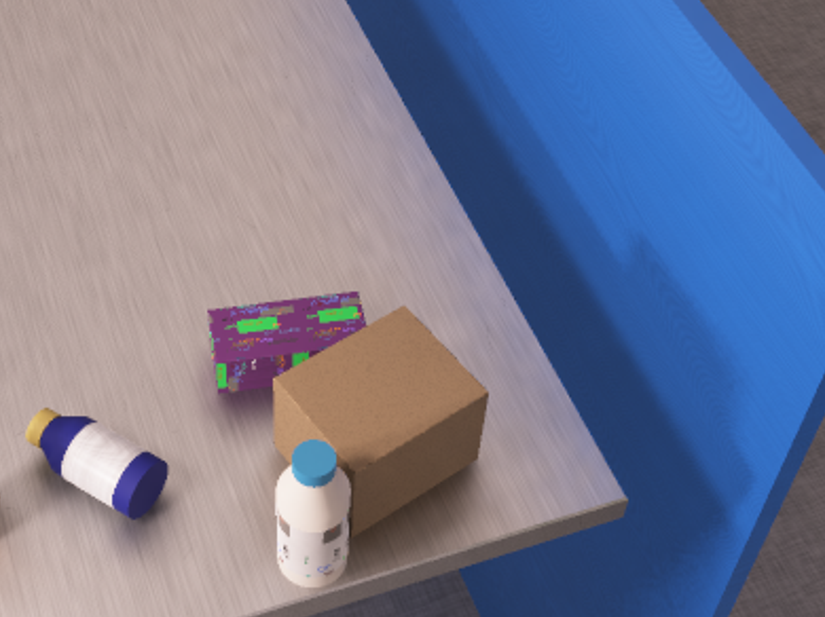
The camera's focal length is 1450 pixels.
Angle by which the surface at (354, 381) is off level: 0 degrees
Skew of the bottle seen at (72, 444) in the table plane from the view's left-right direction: 31 degrees
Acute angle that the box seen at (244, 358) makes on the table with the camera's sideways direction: 12 degrees
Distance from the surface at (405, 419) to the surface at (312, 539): 112 millimeters
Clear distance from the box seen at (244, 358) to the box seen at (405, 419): 13 millimeters
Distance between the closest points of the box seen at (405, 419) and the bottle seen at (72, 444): 87 millimeters
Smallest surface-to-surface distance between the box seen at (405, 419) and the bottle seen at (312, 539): 6 millimeters
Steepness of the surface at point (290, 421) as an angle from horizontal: 90 degrees
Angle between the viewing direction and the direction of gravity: 39 degrees
